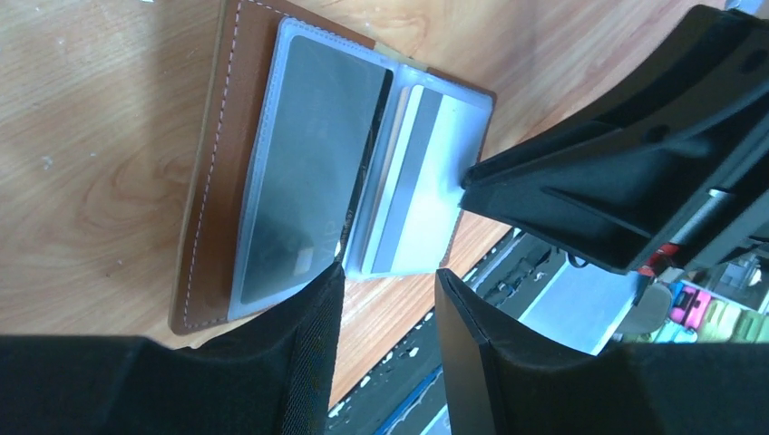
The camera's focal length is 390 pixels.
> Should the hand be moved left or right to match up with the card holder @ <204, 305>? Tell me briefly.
To bring the tool in line with the card holder @ <204, 305>, nudge it left.
